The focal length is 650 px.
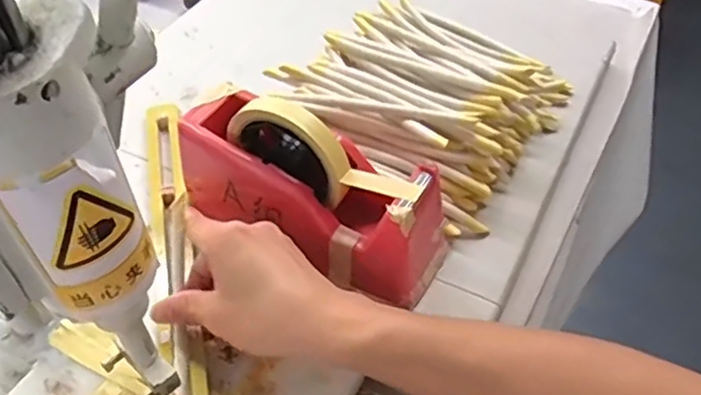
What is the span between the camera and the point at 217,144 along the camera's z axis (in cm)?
45.7

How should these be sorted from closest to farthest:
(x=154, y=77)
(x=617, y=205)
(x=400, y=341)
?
(x=400, y=341), (x=154, y=77), (x=617, y=205)

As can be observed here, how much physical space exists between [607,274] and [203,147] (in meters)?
1.030

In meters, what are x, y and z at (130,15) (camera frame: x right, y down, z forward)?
(-0.105, -0.087, 0.310)

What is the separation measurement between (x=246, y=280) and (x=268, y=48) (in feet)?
1.203

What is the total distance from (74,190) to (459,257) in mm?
315

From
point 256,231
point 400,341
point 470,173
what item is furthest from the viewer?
point 470,173

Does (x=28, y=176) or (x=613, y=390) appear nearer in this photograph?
(x=28, y=176)

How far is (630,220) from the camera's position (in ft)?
3.562

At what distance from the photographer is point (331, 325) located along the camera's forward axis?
372 millimetres

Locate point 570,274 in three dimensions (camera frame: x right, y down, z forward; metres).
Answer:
(0.394, 0.137, 1.160)

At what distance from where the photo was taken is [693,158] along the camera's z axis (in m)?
1.106

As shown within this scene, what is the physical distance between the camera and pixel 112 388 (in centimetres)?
43.0

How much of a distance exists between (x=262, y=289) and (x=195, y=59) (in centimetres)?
36.7

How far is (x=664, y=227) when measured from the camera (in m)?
1.169

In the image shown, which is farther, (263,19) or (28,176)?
(263,19)

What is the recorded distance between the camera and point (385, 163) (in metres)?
0.531

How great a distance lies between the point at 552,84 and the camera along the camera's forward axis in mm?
592

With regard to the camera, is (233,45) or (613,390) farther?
(233,45)

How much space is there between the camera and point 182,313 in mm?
426

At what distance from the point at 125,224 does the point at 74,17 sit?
9.1 cm

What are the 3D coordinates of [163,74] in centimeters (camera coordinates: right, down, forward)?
(-18.9, -12.4, 65.5)

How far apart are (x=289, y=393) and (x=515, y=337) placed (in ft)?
0.494
